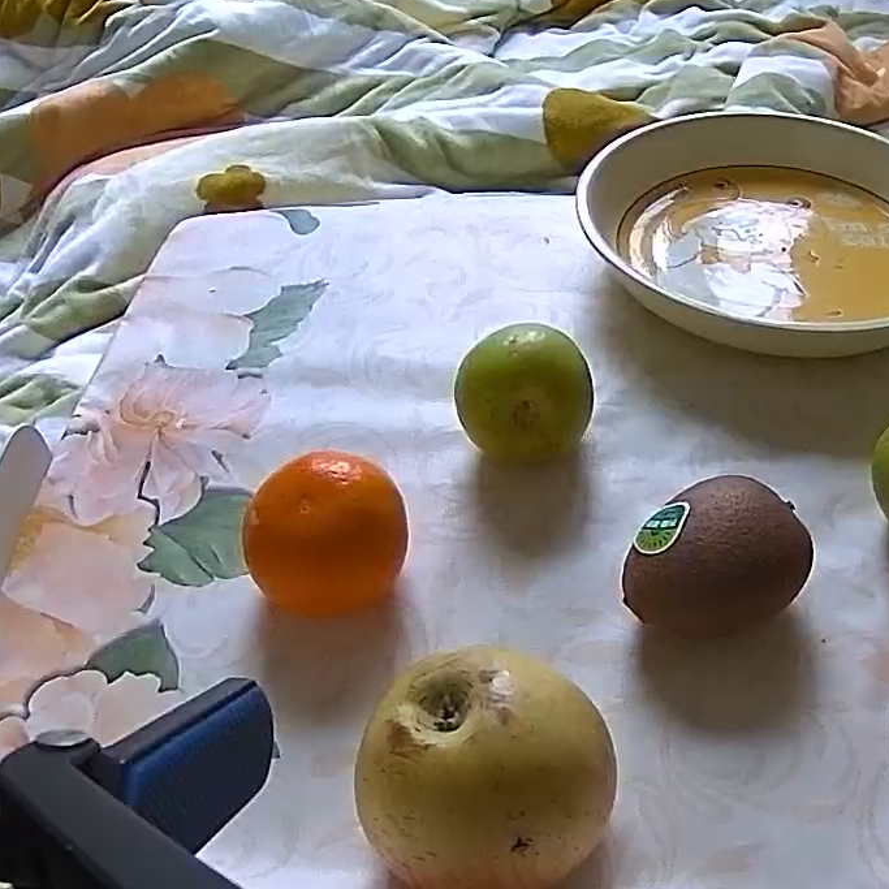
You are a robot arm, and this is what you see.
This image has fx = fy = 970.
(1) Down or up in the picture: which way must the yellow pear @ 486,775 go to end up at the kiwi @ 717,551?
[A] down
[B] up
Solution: B
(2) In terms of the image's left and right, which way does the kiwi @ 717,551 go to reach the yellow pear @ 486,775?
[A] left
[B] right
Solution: A
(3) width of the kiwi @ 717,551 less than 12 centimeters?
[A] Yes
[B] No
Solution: A
